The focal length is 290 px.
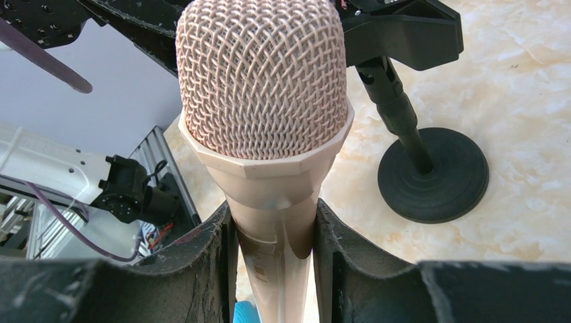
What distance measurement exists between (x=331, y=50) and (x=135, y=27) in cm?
13.5

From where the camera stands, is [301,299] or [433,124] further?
[433,124]

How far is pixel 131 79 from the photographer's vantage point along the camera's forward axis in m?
0.682

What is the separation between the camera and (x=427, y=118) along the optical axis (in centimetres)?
35.2

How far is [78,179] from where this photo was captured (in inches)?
16.09

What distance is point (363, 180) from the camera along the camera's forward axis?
0.365m

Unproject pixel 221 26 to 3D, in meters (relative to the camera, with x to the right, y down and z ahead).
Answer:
(-0.015, -0.031, 0.065)

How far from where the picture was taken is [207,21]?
0.217 ft

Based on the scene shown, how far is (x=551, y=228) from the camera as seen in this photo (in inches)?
9.67

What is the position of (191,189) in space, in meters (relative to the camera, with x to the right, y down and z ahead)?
(-0.182, 0.050, 0.563)

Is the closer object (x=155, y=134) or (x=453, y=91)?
(x=453, y=91)

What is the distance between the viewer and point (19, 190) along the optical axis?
2.063 ft

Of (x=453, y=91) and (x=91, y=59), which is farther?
(x=91, y=59)

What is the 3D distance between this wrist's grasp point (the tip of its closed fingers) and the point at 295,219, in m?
0.048

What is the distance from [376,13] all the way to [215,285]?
146 mm

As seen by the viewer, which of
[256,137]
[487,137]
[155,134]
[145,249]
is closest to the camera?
[256,137]

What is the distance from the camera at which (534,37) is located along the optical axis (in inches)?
12.67

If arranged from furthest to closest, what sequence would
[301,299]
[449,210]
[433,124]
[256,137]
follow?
1. [433,124]
2. [449,210]
3. [301,299]
4. [256,137]

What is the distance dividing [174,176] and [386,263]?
0.593m

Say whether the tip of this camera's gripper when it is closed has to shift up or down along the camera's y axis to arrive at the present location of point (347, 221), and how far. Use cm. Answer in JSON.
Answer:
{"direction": "down", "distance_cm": 5.0}

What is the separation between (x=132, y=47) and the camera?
0.649m

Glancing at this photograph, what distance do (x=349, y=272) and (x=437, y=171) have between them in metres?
0.275

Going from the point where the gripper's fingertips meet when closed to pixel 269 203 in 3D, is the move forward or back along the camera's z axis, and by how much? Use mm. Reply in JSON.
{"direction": "back", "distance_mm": 60}

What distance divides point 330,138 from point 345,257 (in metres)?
0.032

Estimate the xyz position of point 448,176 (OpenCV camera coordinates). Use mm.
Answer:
(165, 13, 295)

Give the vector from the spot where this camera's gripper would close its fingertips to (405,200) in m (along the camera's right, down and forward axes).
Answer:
(0.132, 0.020, 0.163)

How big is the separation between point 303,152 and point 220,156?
0.022 meters
